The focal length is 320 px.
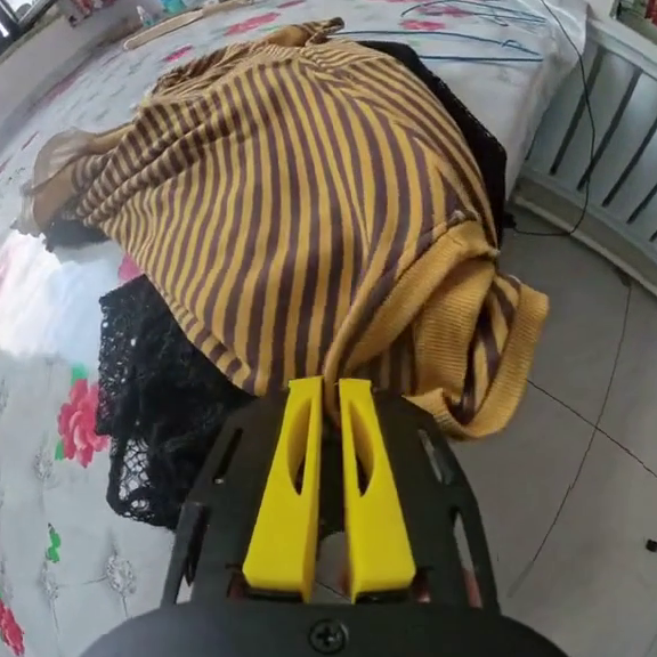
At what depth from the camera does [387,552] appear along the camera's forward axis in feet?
0.184

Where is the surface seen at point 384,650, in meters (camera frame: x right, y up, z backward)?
(0.010, -0.051, -0.034)

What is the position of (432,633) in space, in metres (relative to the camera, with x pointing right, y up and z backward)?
(0.019, -0.050, -0.036)

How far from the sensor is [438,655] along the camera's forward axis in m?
0.032

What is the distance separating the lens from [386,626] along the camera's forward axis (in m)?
0.038

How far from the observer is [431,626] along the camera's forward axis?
1.47 inches

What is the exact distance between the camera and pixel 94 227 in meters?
0.324

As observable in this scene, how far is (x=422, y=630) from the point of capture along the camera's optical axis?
37 millimetres

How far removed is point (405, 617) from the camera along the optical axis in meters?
0.039

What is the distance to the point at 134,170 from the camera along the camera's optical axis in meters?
0.289

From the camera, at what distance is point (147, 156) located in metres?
0.283

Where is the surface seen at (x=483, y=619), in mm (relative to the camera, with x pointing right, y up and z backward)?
(29, -50, -37)
